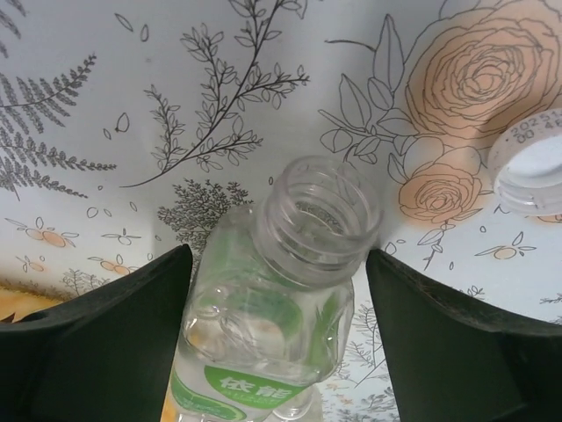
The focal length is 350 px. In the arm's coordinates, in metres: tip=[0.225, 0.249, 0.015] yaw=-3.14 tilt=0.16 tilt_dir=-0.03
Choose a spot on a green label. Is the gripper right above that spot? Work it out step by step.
Green label: pixel (249, 385)
Spot straight below the gripper: (278, 254)
Error right in the image ≈ -0.002 m
Error up in the image ≈ -0.009 m
Image right, in the arm's axes = (cos(yaw), sin(yaw)) = (cos(-3.14), sin(-3.14)) = (-1.000, -0.002)
Image up, in the arm's axes = (-sin(yaw), cos(yaw)) = (0.002, -1.000)
Move = error right × image right + error up × image up = -0.002 × (-1.000, -0.002) + (-0.009) × (0.002, -1.000) = (0.002, 0.009) m
New position = tip + move = (0.225, 0.249) + (0.002, 0.009) = (0.227, 0.258) m
Distance to move = √(0.002² + 0.009²) = 0.009 m
Lined up (within 0.02 m)? 0.009 < 0.02, so yes
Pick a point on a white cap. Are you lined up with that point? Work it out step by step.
White cap: pixel (531, 170)
Spot straight below the gripper: (278, 254)
Error right in the image ≈ 0.077 m
Error up in the image ≈ 0.054 m
Image right, in the arm's axes = (cos(yaw), sin(yaw)) = (cos(-3.14), sin(-3.14)) = (-1.000, -0.002)
Image up, in the arm's axes = (-sin(yaw), cos(yaw)) = (0.002, -1.000)
Move = error right × image right + error up × image up = 0.077 × (-1.000, -0.002) + 0.054 × (0.002, -1.000) = (-0.077, -0.054) m
New position = tip + move = (0.225, 0.249) + (-0.077, -0.054) = (0.148, 0.195) m
Distance to move = √((-0.077)² + (-0.054)²) = 0.094 m
Lined up (within 0.02 m)? 0.094 ≥ 0.02, so no
